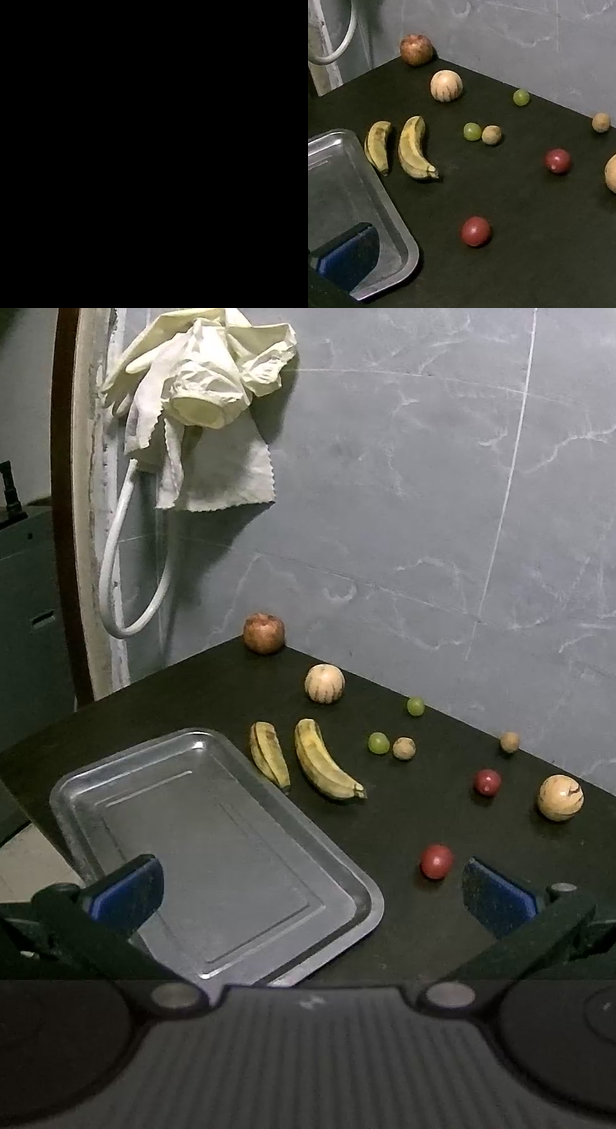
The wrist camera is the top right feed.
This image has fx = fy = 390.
Which one is closer up, pixel column 462, row 189 or the dark counter at column 553, row 268?
A) the dark counter at column 553, row 268 B) pixel column 462, row 189
A
Which one is closer up, pixel column 609, row 269 or pixel column 480, row 163?
A) pixel column 480, row 163 B) pixel column 609, row 269
B
Which one is closer up, pixel column 462, row 257 or pixel column 470, row 59?
A) pixel column 470, row 59 B) pixel column 462, row 257
B
Which one is closer up, pixel column 536, row 157 or pixel column 328, row 109?
A) pixel column 328, row 109 B) pixel column 536, row 157
B
